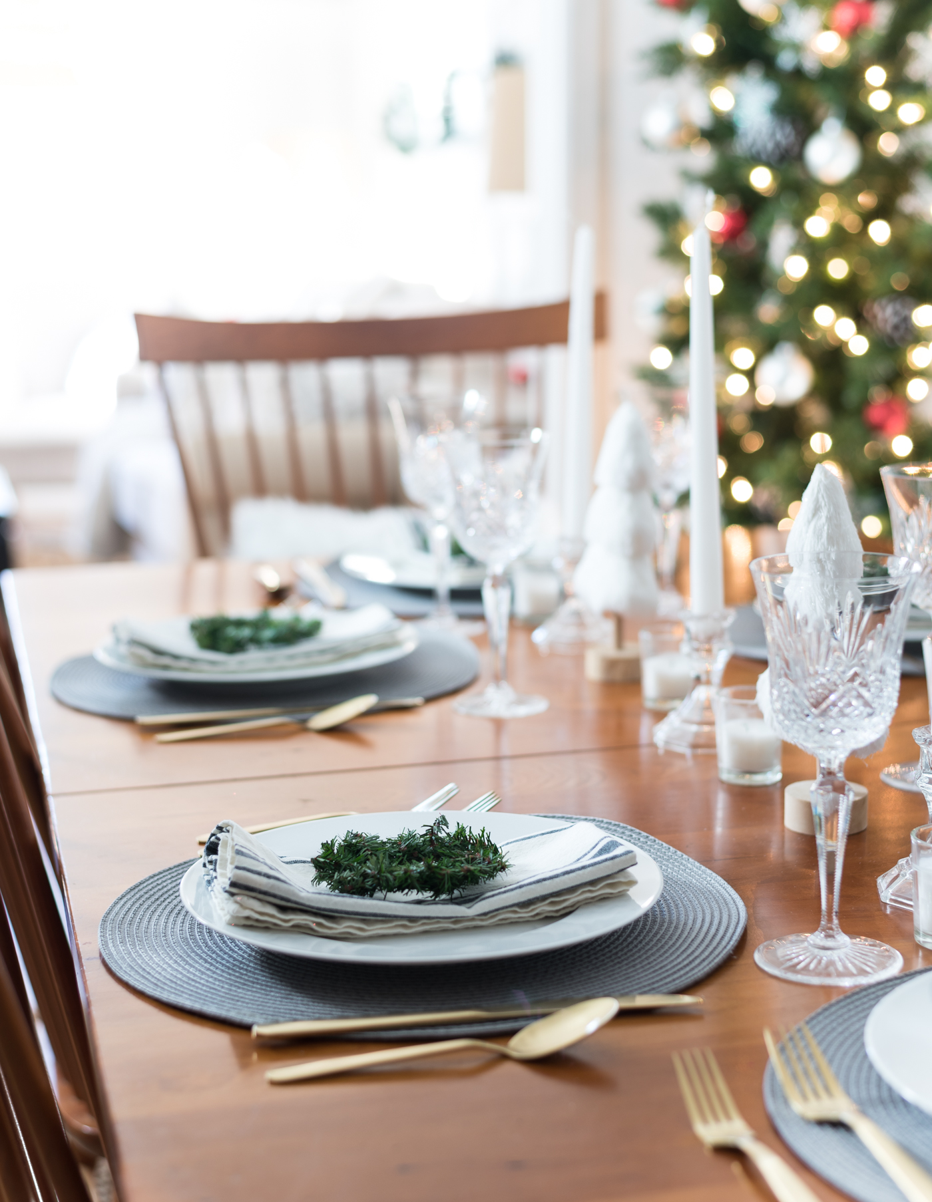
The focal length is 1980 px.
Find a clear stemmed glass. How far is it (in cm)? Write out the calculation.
Location: (830, 726)
Edge pixels: (826, 982), (837, 579)
Size in the image = sqrt((837 - 826)^2 + (982 - 579)^2) = 403 px
Actual size ≈ 22.2 cm
Distance = focal length * actual size / size in the image = 1980 * 22.2 / 403 = 109.1 cm
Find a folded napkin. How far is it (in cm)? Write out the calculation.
Location: (341, 915)
Edge pixels: (211, 893), (636, 879)
Size in the image = sqrt((636 - 211)^2 + (893 - 879)^2) = 425 px
Actual size ≈ 23.1 cm
Distance = focal length * actual size / size in the image = 1980 * 23.1 / 425 = 107.6 cm
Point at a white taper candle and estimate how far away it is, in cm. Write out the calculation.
Location: (703, 436)
Edge pixels: (703, 211), (703, 612)
Size in the image = 612 - 211 = 401 px
Actual size ≈ 29.1 cm
Distance = focal length * actual size / size in the image = 1980 * 29.1 / 401 = 143.7 cm
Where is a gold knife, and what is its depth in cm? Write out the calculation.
Location: (455, 1015)
Edge pixels: (253, 1033), (700, 1000)
Size in the image = sqrt((700 - 253)^2 + (1033 - 1000)^2) = 448 px
Actual size ≈ 22.4 cm
Distance = focal length * actual size / size in the image = 1980 * 22.4 / 448 = 99.0 cm
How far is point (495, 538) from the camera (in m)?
1.607
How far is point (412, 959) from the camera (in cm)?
102.3
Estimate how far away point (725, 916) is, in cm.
111.2
